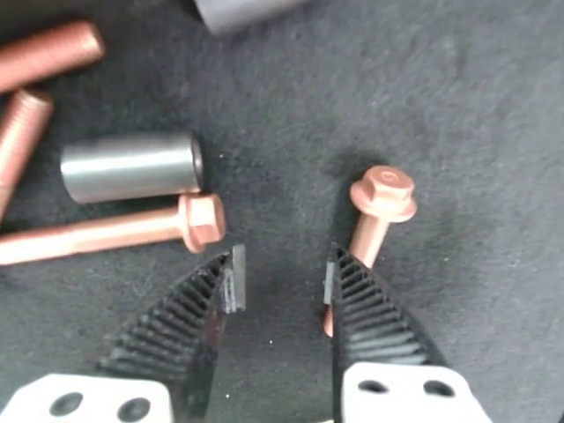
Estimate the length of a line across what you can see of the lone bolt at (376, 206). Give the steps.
Physical size ~ 2.8 cm
Edge pixels: (352, 237), (404, 173)
Size in the image = sqrt((404 - 352)**2 + (237 - 173)**2) = 82 px
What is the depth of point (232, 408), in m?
0.181
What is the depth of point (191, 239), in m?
0.123
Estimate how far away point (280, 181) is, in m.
0.130
